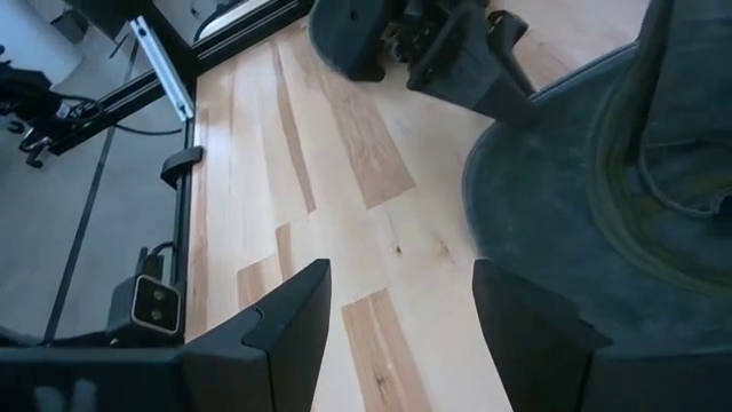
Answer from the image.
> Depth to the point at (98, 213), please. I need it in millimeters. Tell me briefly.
It's roughly 2215 mm from the lens.
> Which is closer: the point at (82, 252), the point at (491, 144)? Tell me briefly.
That's the point at (491, 144).
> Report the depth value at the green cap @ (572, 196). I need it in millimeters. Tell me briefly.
228 mm or so.
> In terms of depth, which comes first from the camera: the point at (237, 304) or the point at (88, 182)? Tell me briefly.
the point at (237, 304)
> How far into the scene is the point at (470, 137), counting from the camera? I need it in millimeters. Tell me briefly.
322 mm from the camera.
